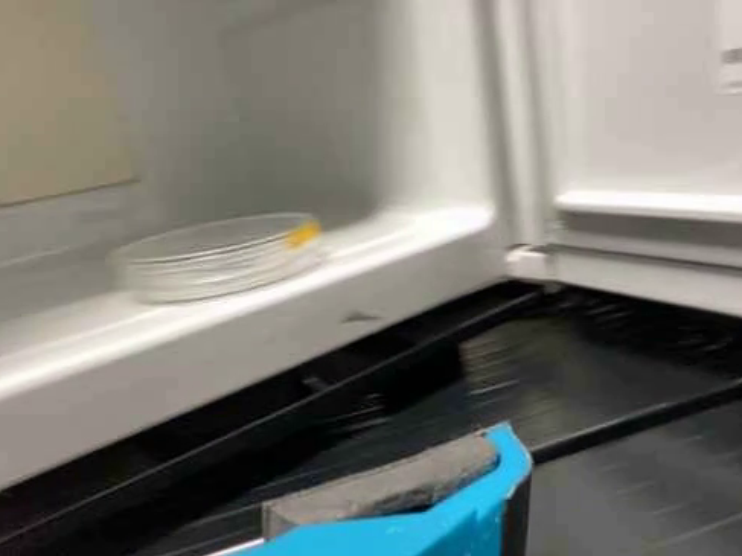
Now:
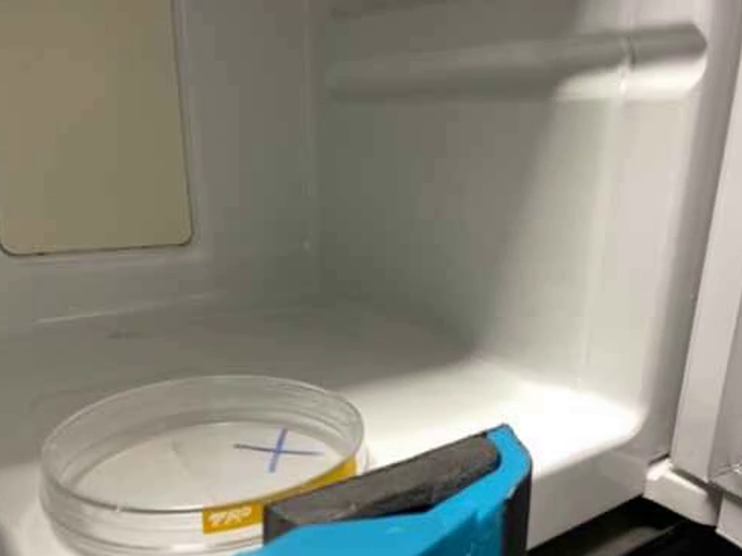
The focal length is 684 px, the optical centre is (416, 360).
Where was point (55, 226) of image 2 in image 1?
[26, 178]
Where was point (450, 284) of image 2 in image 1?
[347, 160]
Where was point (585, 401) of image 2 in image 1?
[453, 213]
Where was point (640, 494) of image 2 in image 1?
[504, 274]
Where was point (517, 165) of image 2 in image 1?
[369, 45]
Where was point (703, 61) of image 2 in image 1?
out of view
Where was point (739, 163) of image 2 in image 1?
out of view
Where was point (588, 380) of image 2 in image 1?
[452, 196]
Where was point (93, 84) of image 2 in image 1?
[32, 57]
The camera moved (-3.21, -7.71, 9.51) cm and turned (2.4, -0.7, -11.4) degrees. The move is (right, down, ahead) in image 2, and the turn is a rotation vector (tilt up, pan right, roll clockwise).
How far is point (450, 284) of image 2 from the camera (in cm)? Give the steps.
Match in image 1: (347, 160)
Lens distortion: small
Without the rotation = (347, 160) rotated by (-2.4, 0.7, 11.4) degrees = (394, 182)
Shift in y = 182 - 284 = -102 px
Pixels from centre = 182 - 360 = -178 px
Depth = (focal length × move down - pixels from centre × move ahead) / shift = (684 × (-7.71) - (-178) × 9.51) / (-102) = (-5273.64 - (-1692.78)) / (-102) = -3580.86 / (-102) = 35.1 cm
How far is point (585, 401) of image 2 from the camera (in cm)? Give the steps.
Match in image 1: (453, 213)
Lens distortion: small
Without the rotation = (453, 213) rotated by (-2.4, 0.7, 11.4) degrees = (486, 253)
Shift in y = 253 - 401 = -148 px
Pixels from centre = 253 - 360 = -107 px
Depth = (focal length × move down - pixels from centre × move ahead) / shift = (684 × (-7.71) - (-107) × 9.51) / (-148) = (-5273.64 - (-1017.57)) / (-148) = -4256.07 / (-148) = 28.8 cm
